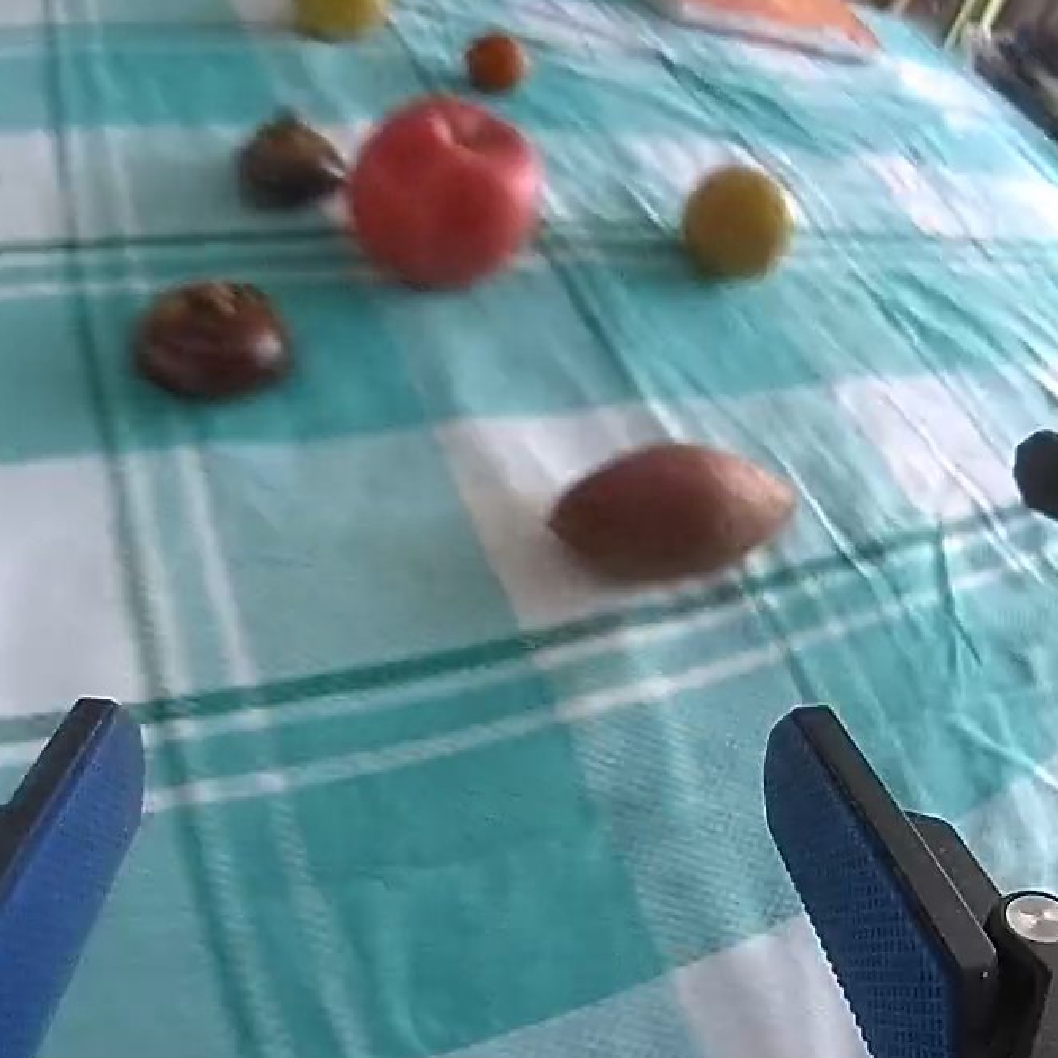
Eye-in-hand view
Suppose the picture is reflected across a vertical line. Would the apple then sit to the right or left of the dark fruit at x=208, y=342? Left
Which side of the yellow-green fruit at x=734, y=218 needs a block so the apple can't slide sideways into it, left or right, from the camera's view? Left
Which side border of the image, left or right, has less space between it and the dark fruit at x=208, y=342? Left
